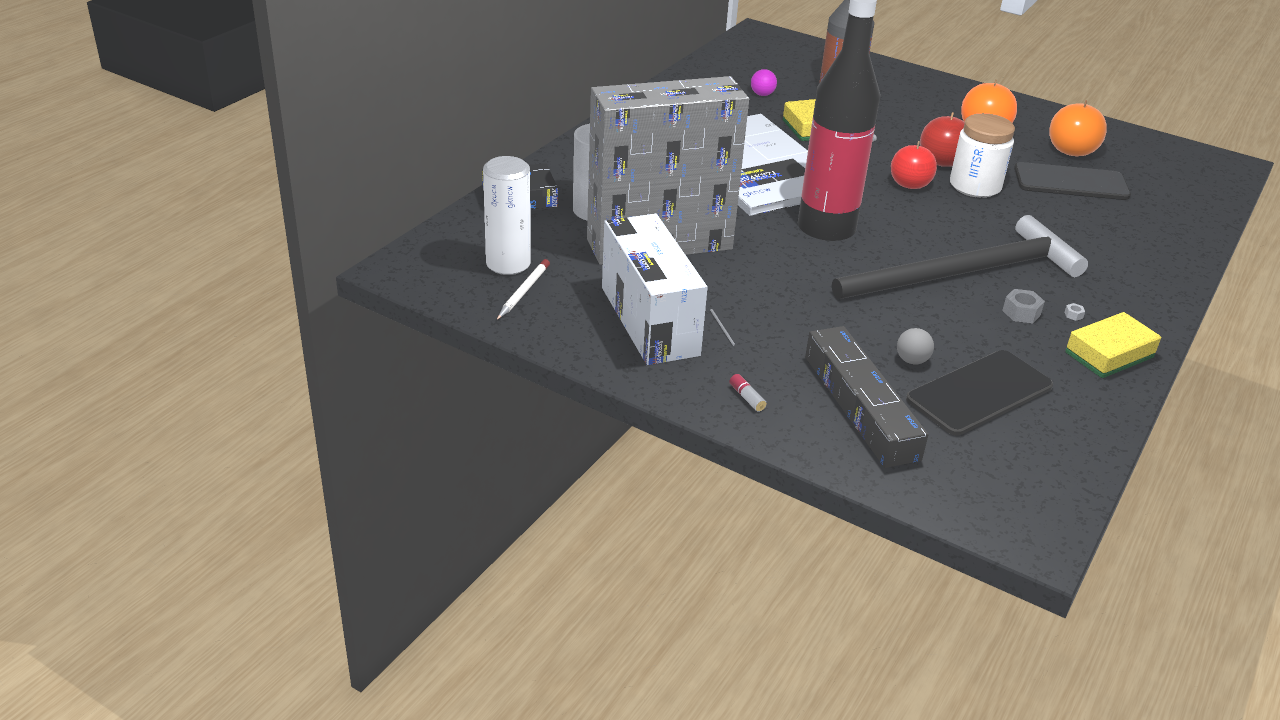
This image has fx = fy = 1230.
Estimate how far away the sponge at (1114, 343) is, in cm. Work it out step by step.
Actual size: about 9.4 cm
Endpoints: (1075, 359), (1150, 329)
Apparent size = sqrt((1150 - 1075)^2 + (359 - 329)^2) = 81 px
Depth = focal length * actual size / apparent size = 1230 * 9.4 / 81 = 142.7 cm
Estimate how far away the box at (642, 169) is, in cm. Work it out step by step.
Actual size: about 18.0 cm
Endpoints: (589, 168), (740, 172)
Apparent size = sqrt((740 - 589)^2 + (172 - 168)^2) = 151 px
Depth = focal length * actual size / apparent size = 1230 * 18.0 / 151 = 146.6 cm
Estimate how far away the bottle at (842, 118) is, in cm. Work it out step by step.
Actual size: about 7.4 cm
Endpoints: (813, 114), (874, 123)
Apparent size = sqrt((874 - 813)^2 + (123 - 114)^2) = 62 px
Depth = focal length * actual size / apparent size = 1230 * 7.4 / 62 = 146.8 cm
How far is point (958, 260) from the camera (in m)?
1.492
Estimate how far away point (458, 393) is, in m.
1.857
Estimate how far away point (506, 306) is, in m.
1.393
